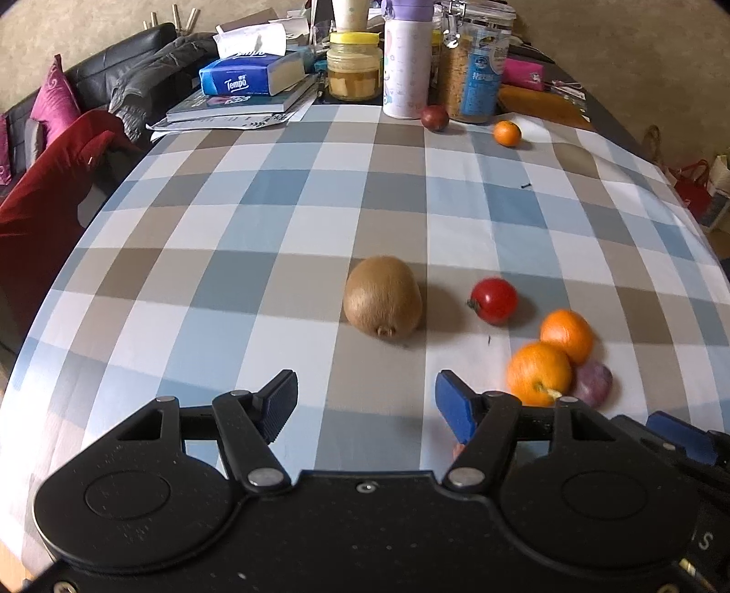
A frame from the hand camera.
<question>From the camera's angle, does the yellow-lidded jar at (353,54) head right if it's pushed at the small orange at (508,134)?
A: no
B: yes</question>
<answer>B: yes</answer>
<question>Suppose the image is rotated so its right edge becomes the top edge. Would the yellow-lidded jar be below or above the small orange at (508,134)?
A: above
B: below</question>
<answer>B: below</answer>
<question>Which statement about distance from the camera is true: the brown kiwi is nearer or the yellow-lidded jar is nearer?
A: the yellow-lidded jar is nearer
B: the brown kiwi is nearer</question>
<answer>B: the brown kiwi is nearer</answer>
